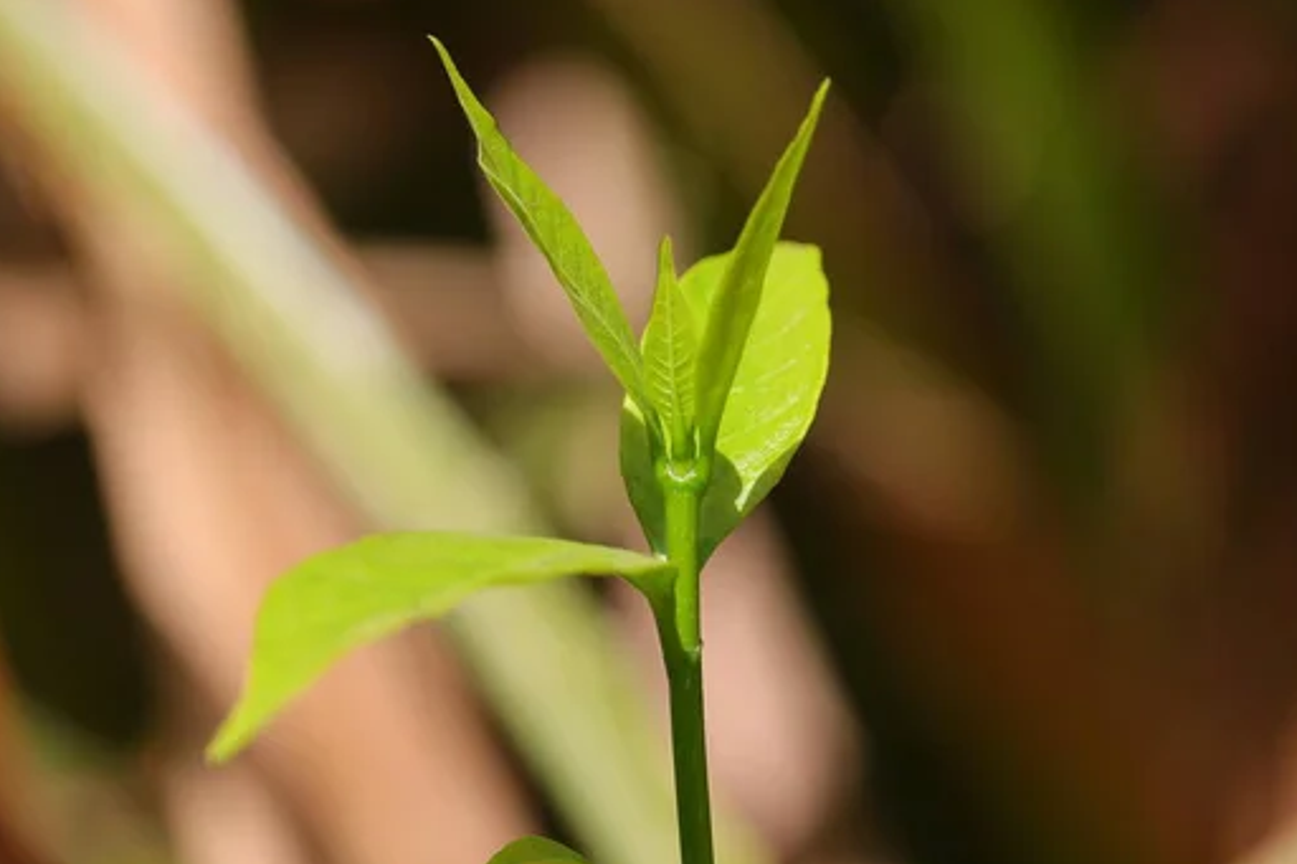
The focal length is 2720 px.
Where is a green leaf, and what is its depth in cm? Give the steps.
Pixel: (391, 604)
Edges: (208, 751), (654, 558)
Size in pixels = √((654 - 208)² + (751 - 558)²) = 486 px
Physical size ≈ 4.6 cm
Distance from the camera = focal length × physical size / size in pixels = 2720 × 4.6 / 486 = 25.7 cm
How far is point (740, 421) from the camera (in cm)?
31.7
